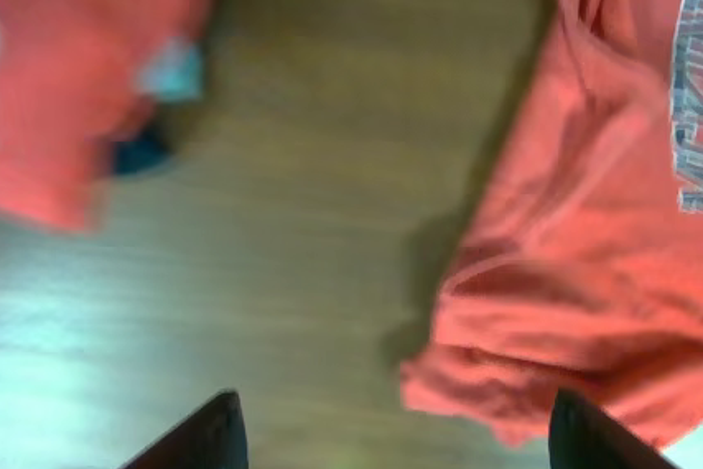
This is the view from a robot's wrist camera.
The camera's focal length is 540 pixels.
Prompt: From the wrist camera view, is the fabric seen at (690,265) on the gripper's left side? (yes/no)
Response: No.

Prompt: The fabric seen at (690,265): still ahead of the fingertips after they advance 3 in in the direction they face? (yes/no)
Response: Yes.

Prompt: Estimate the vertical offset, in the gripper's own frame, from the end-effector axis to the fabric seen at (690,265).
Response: 3.5 in down.

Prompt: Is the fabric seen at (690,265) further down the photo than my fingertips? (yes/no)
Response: No.

